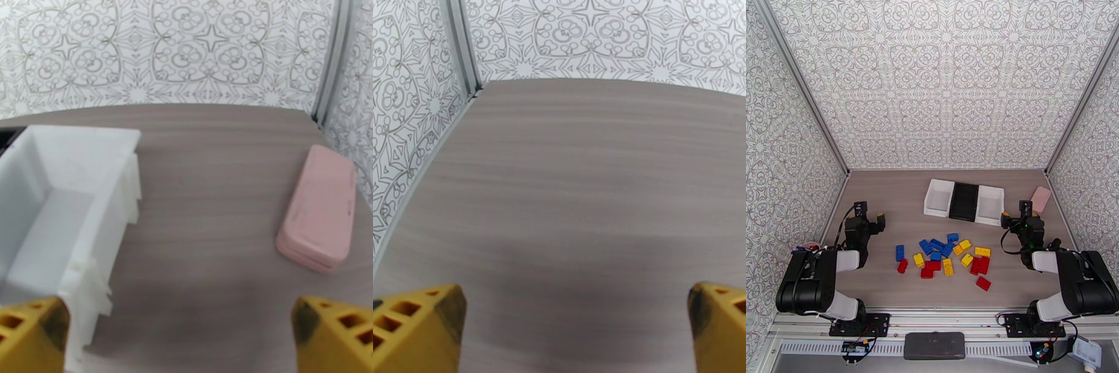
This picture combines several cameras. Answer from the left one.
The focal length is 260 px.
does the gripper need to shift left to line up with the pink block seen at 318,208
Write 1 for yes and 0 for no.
0
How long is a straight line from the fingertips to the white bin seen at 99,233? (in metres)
0.076m
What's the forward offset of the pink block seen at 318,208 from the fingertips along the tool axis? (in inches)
5.0in
